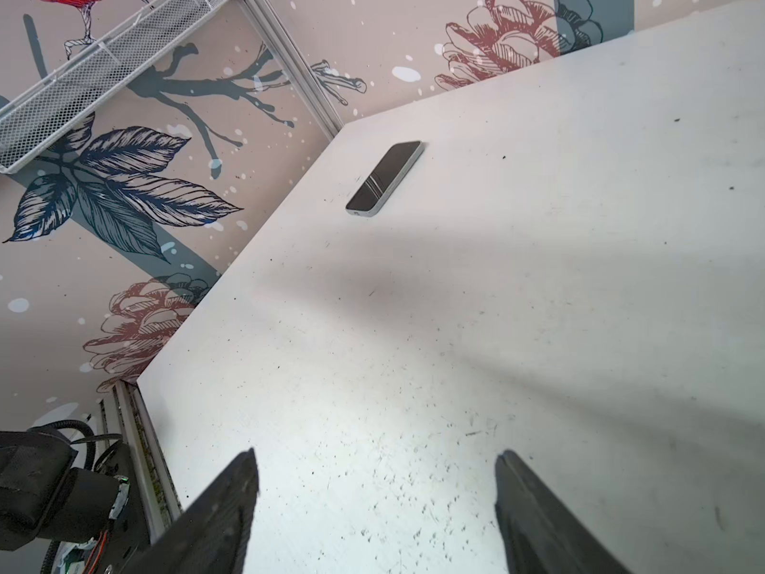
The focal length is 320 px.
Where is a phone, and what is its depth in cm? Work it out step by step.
Position in the image: (398, 160)
Edges: (357, 214), (412, 141)
Apparent span = √((412 − 357)² + (214 − 141)²) = 91 px
Physical span ≈ 15.2 cm
Depth = focal length × physical span / apparent span = 320 × 15.2 / 91 = 53.5 cm
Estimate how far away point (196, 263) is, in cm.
70.4
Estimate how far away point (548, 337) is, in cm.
24.1
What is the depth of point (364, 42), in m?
0.643
